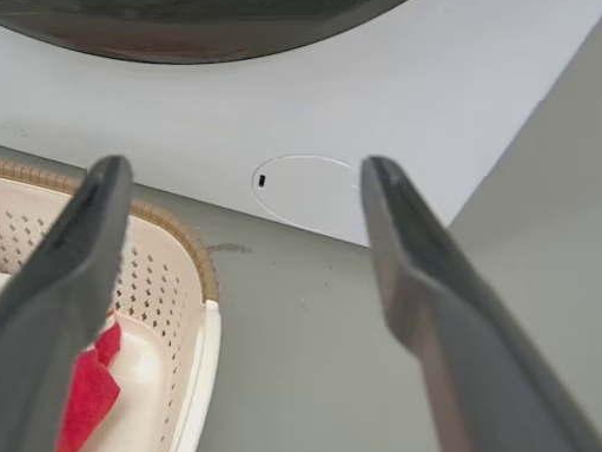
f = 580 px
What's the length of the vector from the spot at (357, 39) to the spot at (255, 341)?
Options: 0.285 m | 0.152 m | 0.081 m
0.285 m
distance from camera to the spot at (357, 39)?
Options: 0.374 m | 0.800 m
0.374 m
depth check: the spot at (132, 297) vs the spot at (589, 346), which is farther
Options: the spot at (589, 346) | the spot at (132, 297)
the spot at (589, 346)
